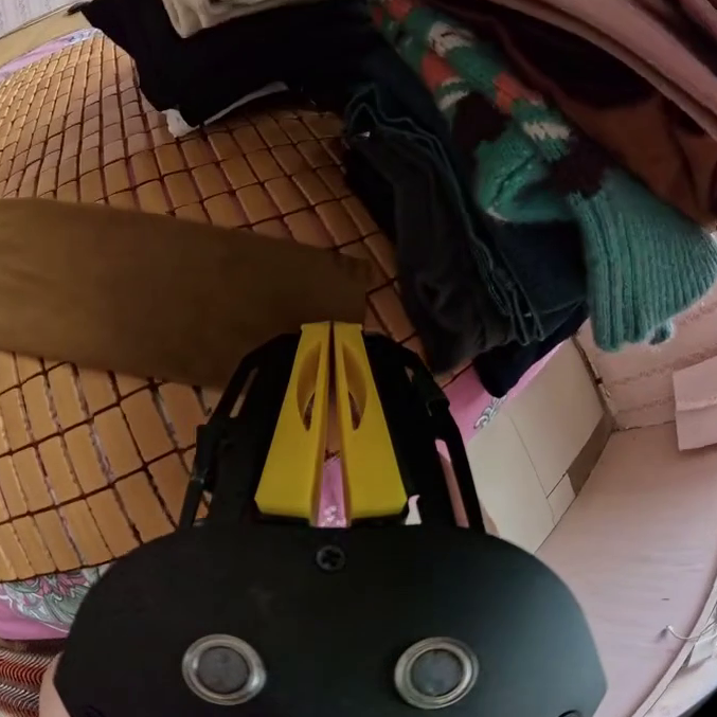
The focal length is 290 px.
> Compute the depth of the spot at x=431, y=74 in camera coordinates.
111 mm
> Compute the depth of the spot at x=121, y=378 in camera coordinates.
142 mm
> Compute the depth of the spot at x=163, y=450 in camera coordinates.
142 mm
